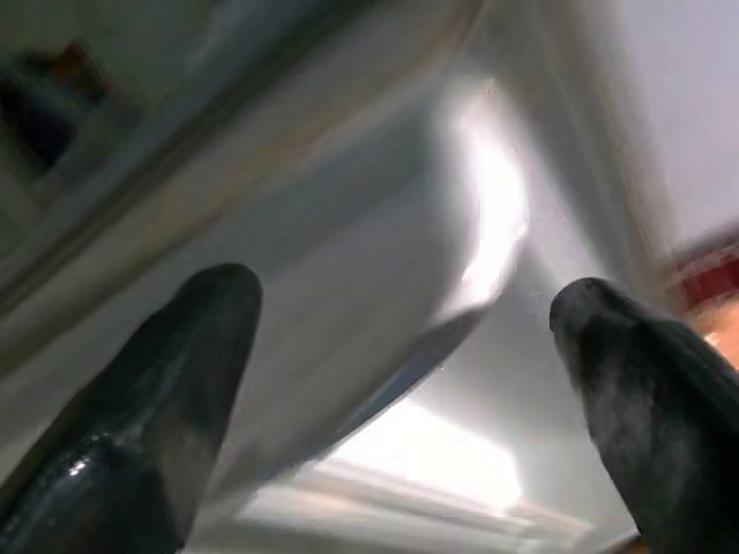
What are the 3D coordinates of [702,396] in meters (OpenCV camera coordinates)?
(0.045, 0.017, 0.062)

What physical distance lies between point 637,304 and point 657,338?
12mm

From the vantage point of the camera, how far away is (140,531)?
0.058 metres

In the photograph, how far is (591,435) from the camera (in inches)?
3.39

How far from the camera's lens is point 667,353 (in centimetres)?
6.8

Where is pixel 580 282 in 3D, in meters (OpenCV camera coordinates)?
(0.042, 0.003, 0.093)

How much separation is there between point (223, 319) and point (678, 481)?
0.248ft

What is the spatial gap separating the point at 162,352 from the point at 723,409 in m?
0.075

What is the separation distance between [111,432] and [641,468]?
7.7 cm

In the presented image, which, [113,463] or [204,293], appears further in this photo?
[204,293]

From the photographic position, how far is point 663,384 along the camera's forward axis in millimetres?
67

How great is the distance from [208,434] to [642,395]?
0.072m

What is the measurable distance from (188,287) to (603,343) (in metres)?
0.074

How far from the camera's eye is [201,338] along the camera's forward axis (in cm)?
7.5

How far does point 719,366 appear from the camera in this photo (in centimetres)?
6.4

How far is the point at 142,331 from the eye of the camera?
0.239ft

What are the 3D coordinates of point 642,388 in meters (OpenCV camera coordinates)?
(0.042, 0.018, 0.071)

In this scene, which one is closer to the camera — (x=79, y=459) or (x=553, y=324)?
(x=79, y=459)

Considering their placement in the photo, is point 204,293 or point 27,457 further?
point 204,293

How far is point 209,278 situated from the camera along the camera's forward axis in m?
0.085

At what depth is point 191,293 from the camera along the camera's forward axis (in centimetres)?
7.9
